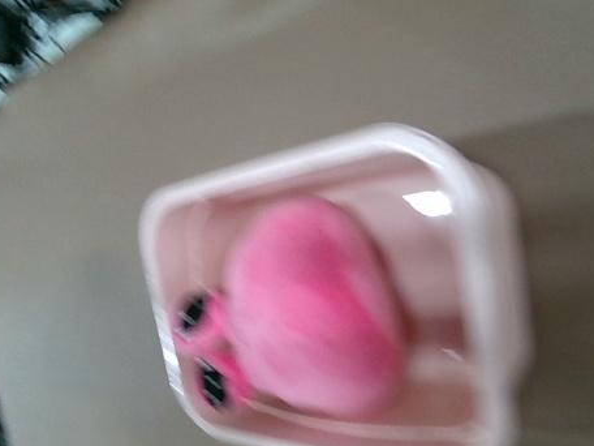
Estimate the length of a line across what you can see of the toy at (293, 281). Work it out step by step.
True size ≈ 18.2 cm
Edges: (284, 401), (300, 198)
Size in the image = √((300 - 284)² + (401 - 198)²) = 204 px
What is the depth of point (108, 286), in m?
0.806
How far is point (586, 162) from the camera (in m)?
0.362
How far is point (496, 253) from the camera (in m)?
0.335
